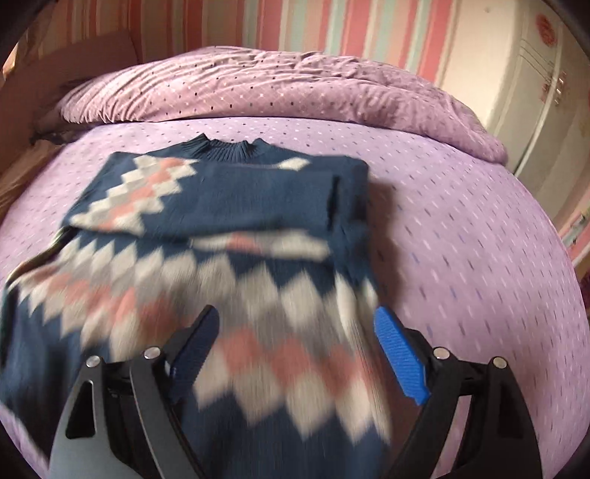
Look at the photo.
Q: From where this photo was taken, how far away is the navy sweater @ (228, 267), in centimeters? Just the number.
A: 22.2
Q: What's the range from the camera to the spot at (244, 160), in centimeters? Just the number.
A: 36.1
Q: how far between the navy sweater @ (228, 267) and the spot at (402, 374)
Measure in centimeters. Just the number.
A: 18.6
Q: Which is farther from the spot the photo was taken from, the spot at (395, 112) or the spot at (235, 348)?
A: spot at (395, 112)
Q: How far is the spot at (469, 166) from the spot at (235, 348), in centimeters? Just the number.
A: 69.8
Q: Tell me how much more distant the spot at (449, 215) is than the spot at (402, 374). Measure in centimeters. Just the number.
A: 26.3
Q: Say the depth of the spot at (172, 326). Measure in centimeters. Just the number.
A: 17.5
